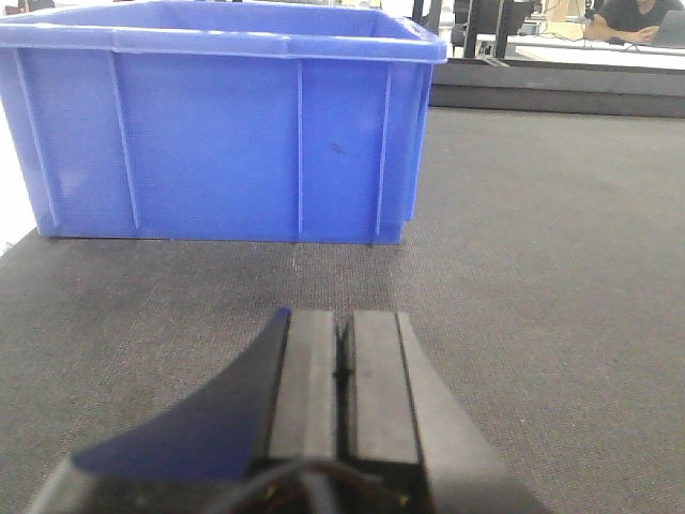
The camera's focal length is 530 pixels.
How do pixel (117, 411) and the blue bin at pixel (225, 130) compare, which is closer to the camera? pixel (117, 411)
How far does pixel (168, 285) sit from the blue bin at pixel (225, 130)? roughly 13 cm
Depth reading at pixel (34, 54)? roughly 37 cm
Say the depth of pixel (450, 263). roughly 44 cm
Which of these two is further from the camera: pixel (510, 440), pixel (168, 285)? pixel (168, 285)
Please report the distance between the lens and pixel (273, 273). roughly 41 cm
I'm checking: pixel (610, 172) further than 120 cm from the camera? Answer yes or no. no
